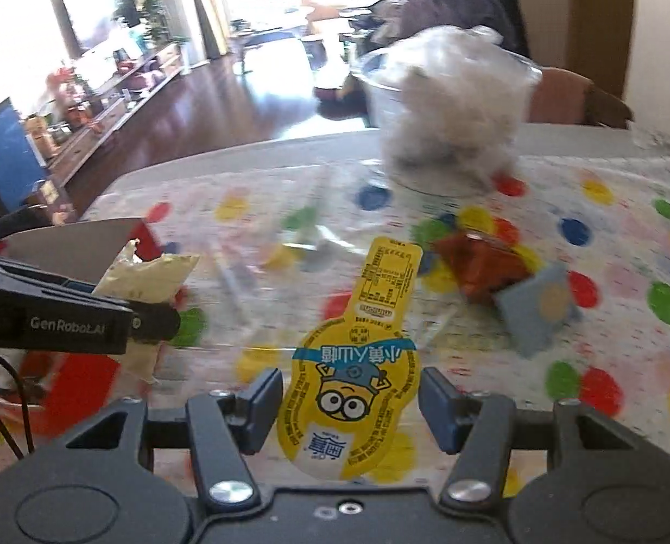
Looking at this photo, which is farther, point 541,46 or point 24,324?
point 541,46

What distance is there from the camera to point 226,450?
68 millimetres

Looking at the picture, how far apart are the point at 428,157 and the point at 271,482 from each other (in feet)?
1.364

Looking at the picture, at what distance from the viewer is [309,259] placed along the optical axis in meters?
0.434

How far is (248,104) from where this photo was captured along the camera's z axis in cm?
289.5

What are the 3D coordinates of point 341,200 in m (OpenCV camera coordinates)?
(0.008, -0.088, 0.499)

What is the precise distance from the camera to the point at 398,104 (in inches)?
17.56

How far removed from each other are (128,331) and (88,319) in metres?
0.023

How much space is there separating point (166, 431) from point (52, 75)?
3415 mm

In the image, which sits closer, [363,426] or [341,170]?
[363,426]

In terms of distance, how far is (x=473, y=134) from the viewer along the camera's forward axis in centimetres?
41.5

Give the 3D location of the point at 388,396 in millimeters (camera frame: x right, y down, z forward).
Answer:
(18, 43, 136)

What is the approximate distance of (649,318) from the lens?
30.3 centimetres

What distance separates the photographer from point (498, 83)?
1.262 ft

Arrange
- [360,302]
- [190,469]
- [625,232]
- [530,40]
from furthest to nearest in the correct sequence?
[530,40] > [625,232] > [190,469] > [360,302]

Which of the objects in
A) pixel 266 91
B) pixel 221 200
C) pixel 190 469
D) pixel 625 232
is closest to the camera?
pixel 190 469

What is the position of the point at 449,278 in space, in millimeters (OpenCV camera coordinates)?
(112, 6, 384)

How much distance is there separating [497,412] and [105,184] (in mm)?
2872

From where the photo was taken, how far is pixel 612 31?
59.21 inches

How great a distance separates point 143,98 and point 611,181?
3650 mm

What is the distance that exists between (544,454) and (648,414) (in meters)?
0.104

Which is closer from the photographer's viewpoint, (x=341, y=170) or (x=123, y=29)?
(x=341, y=170)

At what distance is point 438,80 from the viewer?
0.368 meters
